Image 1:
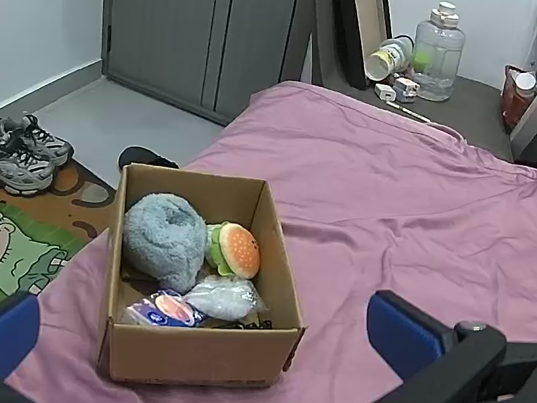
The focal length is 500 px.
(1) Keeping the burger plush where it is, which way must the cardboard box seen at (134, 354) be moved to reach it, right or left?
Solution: right
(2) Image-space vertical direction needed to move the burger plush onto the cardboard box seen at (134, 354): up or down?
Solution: down
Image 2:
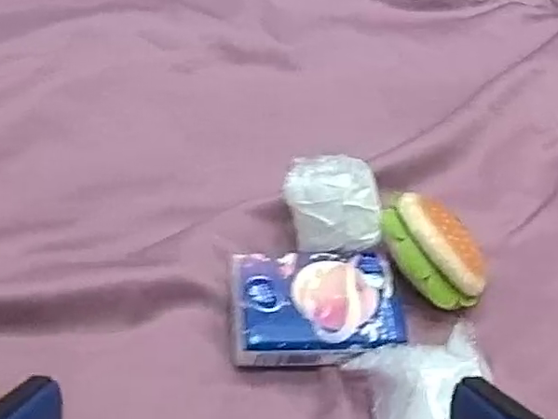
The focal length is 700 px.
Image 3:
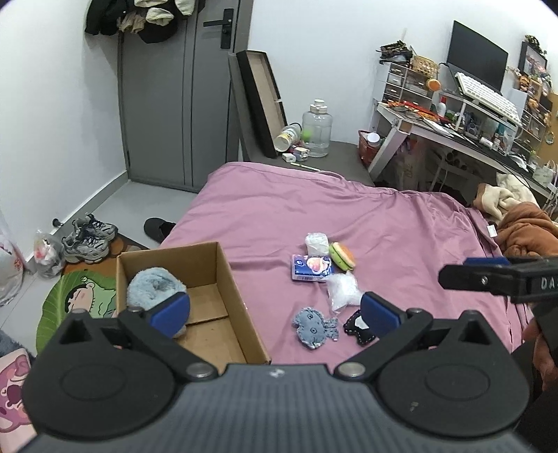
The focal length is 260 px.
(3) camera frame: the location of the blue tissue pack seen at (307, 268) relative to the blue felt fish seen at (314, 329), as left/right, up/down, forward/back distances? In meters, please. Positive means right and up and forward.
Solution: (-0.002, 0.081, 0.092)
